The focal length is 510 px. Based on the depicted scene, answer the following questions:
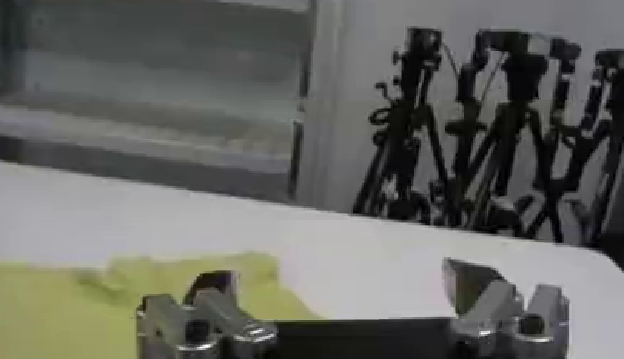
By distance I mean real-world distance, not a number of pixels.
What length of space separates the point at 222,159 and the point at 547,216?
2.787 feet

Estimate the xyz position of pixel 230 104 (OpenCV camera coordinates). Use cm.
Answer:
(-24.1, -22.4, 152.8)

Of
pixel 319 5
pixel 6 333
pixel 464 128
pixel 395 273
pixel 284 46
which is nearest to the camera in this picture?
pixel 6 333

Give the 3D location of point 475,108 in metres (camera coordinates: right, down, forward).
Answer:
(0.395, -0.171, 1.211)

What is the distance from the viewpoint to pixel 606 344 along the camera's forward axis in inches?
17.59

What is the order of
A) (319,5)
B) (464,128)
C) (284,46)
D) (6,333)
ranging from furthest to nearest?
(284,46), (464,128), (319,5), (6,333)

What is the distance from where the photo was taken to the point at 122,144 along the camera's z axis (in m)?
1.175

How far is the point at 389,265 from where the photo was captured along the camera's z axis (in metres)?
0.559

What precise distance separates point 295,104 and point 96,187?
0.876 meters

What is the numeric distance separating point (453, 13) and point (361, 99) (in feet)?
1.318

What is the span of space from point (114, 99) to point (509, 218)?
117.6 centimetres

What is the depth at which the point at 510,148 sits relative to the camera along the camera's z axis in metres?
1.268

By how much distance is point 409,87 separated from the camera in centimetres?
123.1

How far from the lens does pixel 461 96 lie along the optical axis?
1.215 meters

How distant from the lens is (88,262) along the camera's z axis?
19.41 inches

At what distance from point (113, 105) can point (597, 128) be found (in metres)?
1.326

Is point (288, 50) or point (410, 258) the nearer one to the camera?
point (410, 258)

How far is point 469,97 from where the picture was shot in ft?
3.968

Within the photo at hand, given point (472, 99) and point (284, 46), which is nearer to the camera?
point (472, 99)

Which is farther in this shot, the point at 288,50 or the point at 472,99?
the point at 288,50

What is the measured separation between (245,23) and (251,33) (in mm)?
31

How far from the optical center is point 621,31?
1579 millimetres

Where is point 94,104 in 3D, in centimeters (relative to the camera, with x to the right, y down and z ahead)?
(-61.5, -21.4, 146.8)
